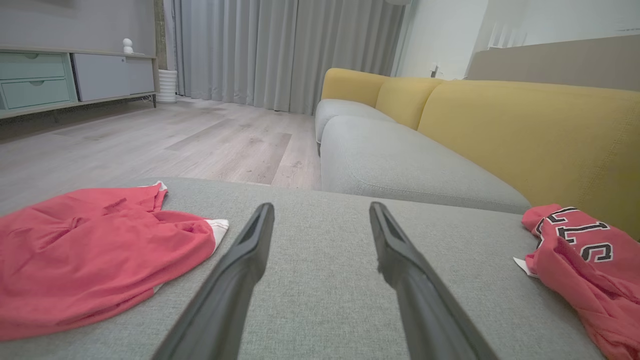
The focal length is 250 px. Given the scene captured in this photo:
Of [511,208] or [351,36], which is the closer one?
[511,208]

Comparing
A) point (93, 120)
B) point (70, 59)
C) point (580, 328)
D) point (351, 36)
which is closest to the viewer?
point (580, 328)

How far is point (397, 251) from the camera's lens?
0.256ft

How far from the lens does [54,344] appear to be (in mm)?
153

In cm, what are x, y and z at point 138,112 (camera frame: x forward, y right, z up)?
(224.1, -170.8, 73.7)

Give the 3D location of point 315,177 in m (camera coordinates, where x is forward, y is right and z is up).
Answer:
(1.461, -0.030, 0.081)

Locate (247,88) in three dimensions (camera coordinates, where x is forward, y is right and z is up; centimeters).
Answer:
(346.8, -103.4, 145.7)

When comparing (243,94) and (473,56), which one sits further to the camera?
(243,94)

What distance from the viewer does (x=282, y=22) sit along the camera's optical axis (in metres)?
3.133

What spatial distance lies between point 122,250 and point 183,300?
0.074m

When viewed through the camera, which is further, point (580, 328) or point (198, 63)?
point (198, 63)

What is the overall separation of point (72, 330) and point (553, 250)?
41.8 cm

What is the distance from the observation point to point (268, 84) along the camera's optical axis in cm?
342.5

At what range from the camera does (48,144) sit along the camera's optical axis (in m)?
1.307

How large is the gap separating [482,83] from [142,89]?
2.714 meters

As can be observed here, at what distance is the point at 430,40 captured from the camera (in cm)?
228.1

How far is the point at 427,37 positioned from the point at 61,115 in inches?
128.33

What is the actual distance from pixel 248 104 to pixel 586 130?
3.610 metres

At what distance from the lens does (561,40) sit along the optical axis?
1.258 meters

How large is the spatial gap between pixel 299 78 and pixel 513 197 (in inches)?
129.67

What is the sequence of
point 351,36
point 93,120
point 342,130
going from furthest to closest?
point 351,36 > point 93,120 > point 342,130

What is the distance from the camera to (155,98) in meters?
2.500

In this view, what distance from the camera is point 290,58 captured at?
10.836 ft
